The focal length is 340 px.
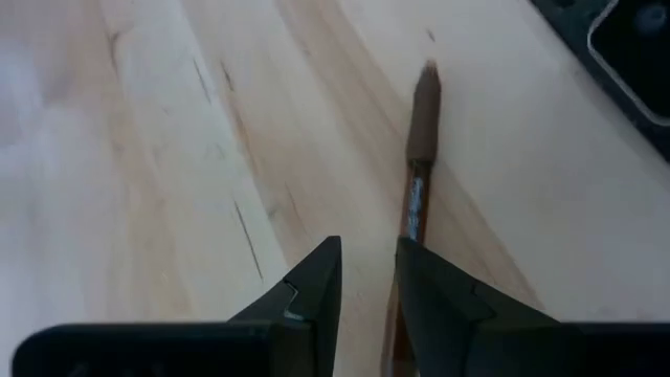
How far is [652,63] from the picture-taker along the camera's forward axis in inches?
4.54

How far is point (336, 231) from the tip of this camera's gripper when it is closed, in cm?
2.8

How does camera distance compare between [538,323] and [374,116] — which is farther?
[374,116]

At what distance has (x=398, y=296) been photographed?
124mm

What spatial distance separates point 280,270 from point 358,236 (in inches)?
1.34

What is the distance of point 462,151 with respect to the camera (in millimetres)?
135

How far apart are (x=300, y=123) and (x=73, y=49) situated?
14.3cm

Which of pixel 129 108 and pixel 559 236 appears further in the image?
pixel 129 108

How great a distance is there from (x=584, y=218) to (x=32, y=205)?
0.242m

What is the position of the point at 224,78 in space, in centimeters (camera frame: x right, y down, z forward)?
(-5.5, -5.5, 16.3)

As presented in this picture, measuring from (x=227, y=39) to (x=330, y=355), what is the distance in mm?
156

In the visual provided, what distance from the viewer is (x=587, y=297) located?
0.377ft

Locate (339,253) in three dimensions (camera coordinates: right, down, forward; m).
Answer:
(0.001, 0.017, 0.092)

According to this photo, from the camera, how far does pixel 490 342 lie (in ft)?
0.171

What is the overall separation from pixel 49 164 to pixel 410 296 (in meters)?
0.186

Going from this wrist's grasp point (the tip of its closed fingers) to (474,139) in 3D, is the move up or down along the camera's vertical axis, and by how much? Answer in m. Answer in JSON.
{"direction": "up", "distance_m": 0.040}

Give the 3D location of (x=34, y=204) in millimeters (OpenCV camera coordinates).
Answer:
(-148, 6, 163)

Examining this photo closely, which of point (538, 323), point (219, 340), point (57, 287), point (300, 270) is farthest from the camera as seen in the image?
point (57, 287)

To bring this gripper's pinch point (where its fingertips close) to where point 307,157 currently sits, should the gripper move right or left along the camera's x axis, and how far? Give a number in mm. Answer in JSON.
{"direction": "left", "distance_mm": 23}

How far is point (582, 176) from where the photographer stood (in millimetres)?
125

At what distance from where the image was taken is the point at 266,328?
35 millimetres

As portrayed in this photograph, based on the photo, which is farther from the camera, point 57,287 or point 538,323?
point 57,287

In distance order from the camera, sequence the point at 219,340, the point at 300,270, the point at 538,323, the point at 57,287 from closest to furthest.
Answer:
1. the point at 219,340
2. the point at 538,323
3. the point at 300,270
4. the point at 57,287

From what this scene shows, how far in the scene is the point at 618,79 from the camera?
122mm

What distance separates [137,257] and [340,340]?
0.311ft

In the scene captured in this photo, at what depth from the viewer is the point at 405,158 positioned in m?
0.138

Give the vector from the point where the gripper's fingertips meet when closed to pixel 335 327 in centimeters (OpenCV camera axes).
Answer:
(-1.1, 1.6, -2.2)
